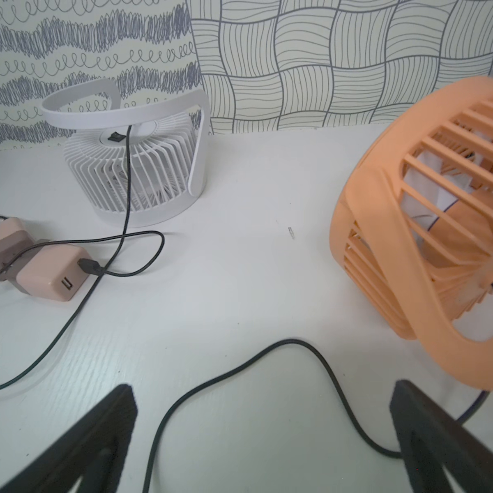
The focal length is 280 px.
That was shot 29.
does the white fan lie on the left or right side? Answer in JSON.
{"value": "left"}
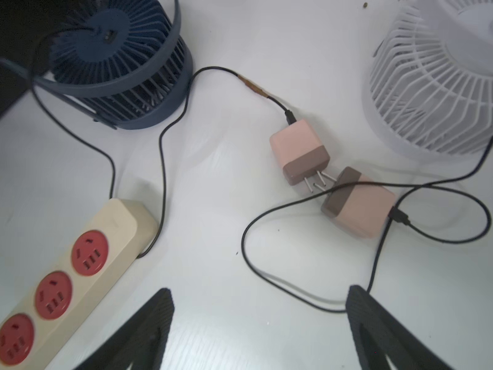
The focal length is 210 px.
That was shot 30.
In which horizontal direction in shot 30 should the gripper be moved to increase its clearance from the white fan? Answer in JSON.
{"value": "left"}
